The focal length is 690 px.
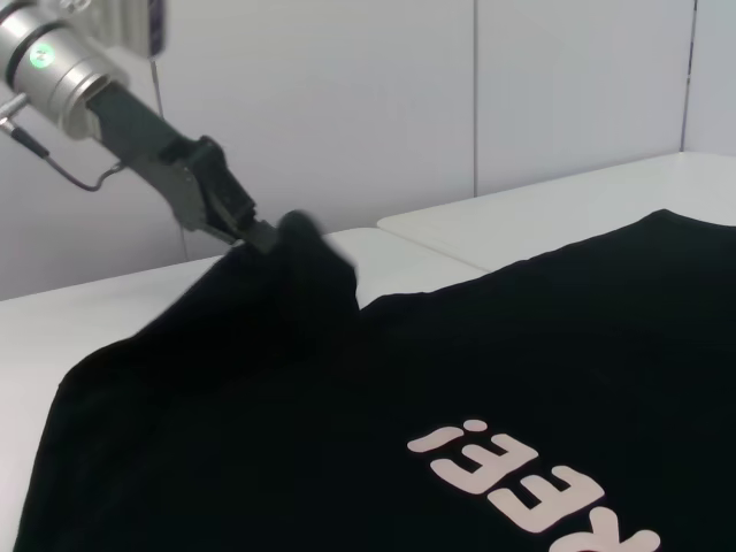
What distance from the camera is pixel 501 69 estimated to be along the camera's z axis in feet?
3.02

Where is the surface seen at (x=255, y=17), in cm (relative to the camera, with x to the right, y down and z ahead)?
(-12.9, -28.0, 75.6)

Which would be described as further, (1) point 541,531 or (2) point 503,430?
(2) point 503,430

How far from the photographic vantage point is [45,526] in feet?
1.13

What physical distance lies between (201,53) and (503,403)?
514mm

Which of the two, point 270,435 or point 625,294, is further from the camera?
point 625,294

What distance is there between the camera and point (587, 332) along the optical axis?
52.3 cm

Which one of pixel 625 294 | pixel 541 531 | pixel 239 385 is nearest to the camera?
pixel 541 531

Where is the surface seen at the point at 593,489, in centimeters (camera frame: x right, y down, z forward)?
(11.0, 10.7, 35.3)

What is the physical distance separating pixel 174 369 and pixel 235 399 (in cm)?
6.1

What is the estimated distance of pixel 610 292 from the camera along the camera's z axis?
0.59m

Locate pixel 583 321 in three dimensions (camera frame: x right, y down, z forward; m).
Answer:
(0.161, 0.034, 0.540)

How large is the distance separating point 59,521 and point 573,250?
52.5cm

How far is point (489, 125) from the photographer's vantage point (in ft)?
3.07

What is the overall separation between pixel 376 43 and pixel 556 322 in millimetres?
445

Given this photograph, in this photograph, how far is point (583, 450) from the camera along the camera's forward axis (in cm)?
38.5

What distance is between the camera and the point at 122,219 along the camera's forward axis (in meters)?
0.76

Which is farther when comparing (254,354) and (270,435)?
(254,354)

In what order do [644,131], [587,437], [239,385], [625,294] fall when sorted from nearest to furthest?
[587,437], [239,385], [625,294], [644,131]

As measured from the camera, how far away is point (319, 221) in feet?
2.82

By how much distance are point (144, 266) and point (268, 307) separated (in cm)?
31.7

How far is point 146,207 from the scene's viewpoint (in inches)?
30.12

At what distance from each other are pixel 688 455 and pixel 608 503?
2.49 inches
